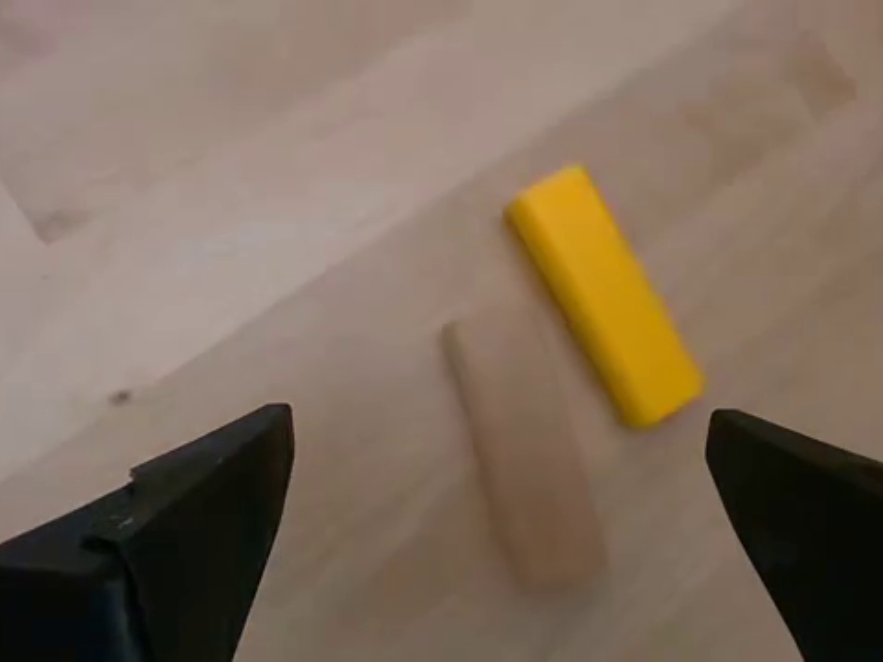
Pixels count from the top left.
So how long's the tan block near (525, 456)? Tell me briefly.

Around 8.4 centimeters long.

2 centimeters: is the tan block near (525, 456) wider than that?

Yes

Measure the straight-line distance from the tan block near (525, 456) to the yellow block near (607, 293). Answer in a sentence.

My estimate is 5.3 centimeters.

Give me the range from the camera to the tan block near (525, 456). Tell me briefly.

About 17.5 centimeters from the camera.

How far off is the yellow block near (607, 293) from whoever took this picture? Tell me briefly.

Somewhere near 17.0 centimeters.

